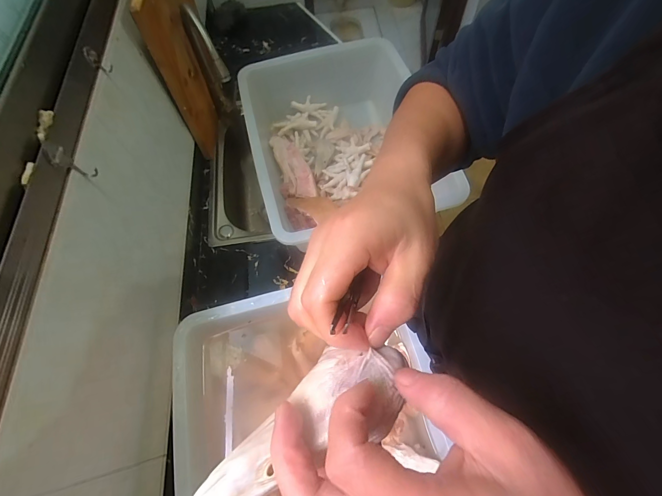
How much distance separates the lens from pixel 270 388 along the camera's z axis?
57.2cm

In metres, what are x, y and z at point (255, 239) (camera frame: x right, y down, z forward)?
(-0.174, -0.020, 0.749)

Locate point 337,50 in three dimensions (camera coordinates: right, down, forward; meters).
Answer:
(0.016, -0.458, 0.755)

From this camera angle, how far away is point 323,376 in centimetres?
18.2

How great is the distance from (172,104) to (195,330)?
473mm

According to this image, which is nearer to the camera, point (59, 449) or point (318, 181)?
point (59, 449)

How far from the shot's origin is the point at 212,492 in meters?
0.163

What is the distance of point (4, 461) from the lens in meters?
0.273

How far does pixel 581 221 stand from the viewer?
0.275 m

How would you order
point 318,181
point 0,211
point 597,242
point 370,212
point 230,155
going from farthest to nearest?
1. point 230,155
2. point 318,181
3. point 0,211
4. point 597,242
5. point 370,212

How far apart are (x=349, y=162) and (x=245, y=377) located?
19.66 inches

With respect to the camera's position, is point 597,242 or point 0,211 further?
point 0,211

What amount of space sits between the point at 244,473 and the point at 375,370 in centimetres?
8.4

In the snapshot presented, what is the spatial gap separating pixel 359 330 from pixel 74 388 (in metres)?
0.355

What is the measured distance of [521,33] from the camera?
223 millimetres

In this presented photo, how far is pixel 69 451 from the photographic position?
1.104ft

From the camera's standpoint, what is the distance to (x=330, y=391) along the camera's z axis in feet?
0.575

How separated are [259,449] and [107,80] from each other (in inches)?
21.50

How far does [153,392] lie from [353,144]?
25.65 inches

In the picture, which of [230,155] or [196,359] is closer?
[196,359]

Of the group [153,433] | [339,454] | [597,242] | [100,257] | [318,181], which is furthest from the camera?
[318,181]

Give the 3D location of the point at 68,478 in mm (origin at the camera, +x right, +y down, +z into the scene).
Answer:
(-267, 234, 332)

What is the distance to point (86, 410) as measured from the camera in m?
0.366
